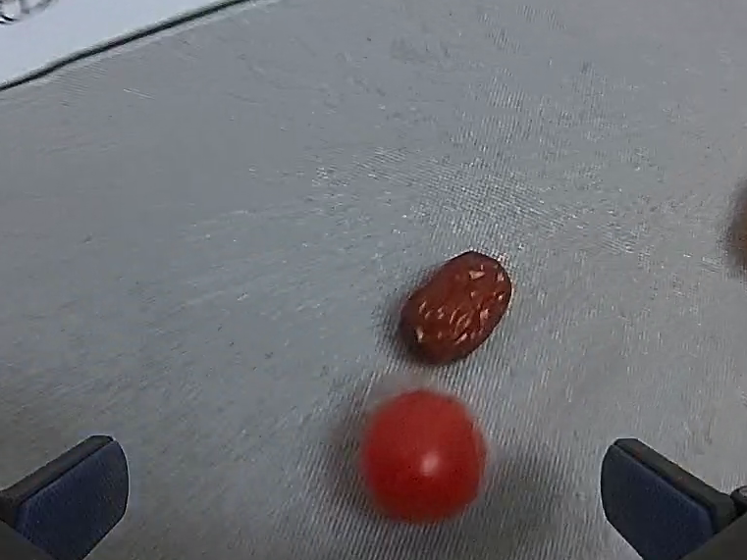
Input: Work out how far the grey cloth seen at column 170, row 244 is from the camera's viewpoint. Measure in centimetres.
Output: Around 20.0 cm.
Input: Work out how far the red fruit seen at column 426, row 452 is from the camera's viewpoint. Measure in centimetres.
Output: Around 15.1 cm.
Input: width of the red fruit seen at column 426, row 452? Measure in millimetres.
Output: About 27 mm.
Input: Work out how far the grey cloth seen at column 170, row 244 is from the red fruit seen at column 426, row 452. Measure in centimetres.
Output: Around 9.5 cm.
